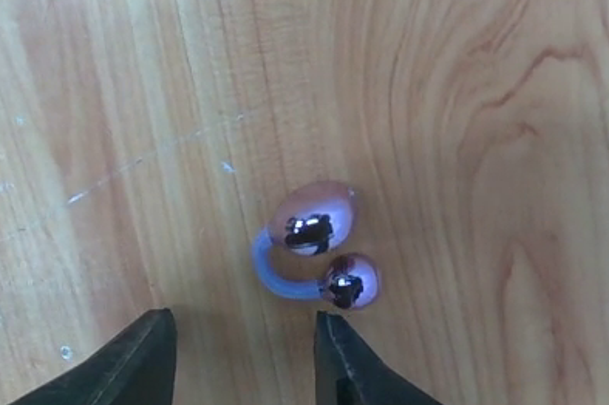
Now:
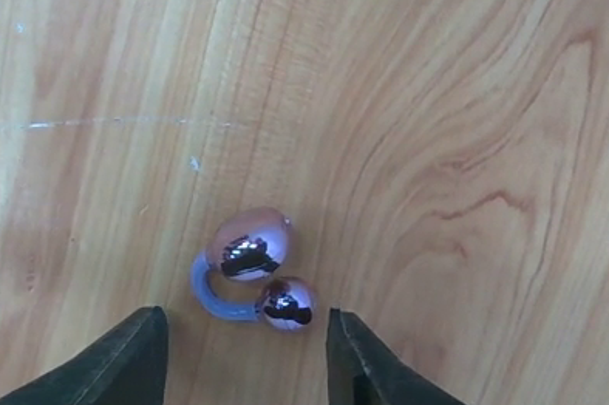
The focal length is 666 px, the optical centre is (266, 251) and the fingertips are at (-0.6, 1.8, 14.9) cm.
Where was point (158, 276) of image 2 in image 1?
[242, 286]
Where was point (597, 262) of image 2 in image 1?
out of view
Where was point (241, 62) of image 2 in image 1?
[226, 52]
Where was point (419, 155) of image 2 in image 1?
[442, 55]
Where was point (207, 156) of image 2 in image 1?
[236, 155]
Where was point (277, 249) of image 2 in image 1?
[339, 213]
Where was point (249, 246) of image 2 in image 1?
[306, 223]
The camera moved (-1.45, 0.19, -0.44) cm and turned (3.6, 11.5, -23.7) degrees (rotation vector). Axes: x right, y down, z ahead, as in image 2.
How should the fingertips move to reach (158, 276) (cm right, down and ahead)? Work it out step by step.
Match in image 1: (242, 286)
Lens distortion: small
Corrected for the turn = (242, 286) rotated by (-3.6, -11.5, 23.7) degrees = (87, 288)
Shift in x = 87 - 158 = -71 px
Pixels from centre = 87 - 266 = -179 px
Depth = (focal length × move right - pixels from centre × move ahead) / shift = (666 × (-1.45) - (-179) × (-0.44)) / (-71) = (-965.7 - 78.76) / (-71) = -1044.46 / (-71) = 14.7 cm
Right of the camera = (x - centre x) × depth / focal length = (158 - 266) × 14.7 / 666 = -2.4 cm
Down from the camera = (y - centre y) × depth / focal length = (276 - 251) × 14.7 / 666 = 0.6 cm
From the fingertips = (right, down, depth) - fingertips = (-2.4, 0.6, 14.7) - (-0.6, 1.8, 14.9) = (-1.8, -1.2, -0.2) cm
Would closing now pinch that exact spot? maybe
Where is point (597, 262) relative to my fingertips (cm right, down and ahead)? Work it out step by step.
Match in image 1: out of view, so can't triangulate
Depth ≈ 16.5 cm
Right of the camera = (x - centre x) × depth / focal length = (597 - 266) × 16.5 / 666 = 8.2 cm
Down from the camera = (y - centre y) × depth / focal length = (262 - 251) × 16.5 / 666 = 0.3 cm
From the fingertips = (right, down, depth) - fingertips = (8.2, 0.3, 16.5) - (-0.6, 1.8, 14.9) = (8.8, -1.5, 1.6) cm
Would closing now pinch that exact spot? no
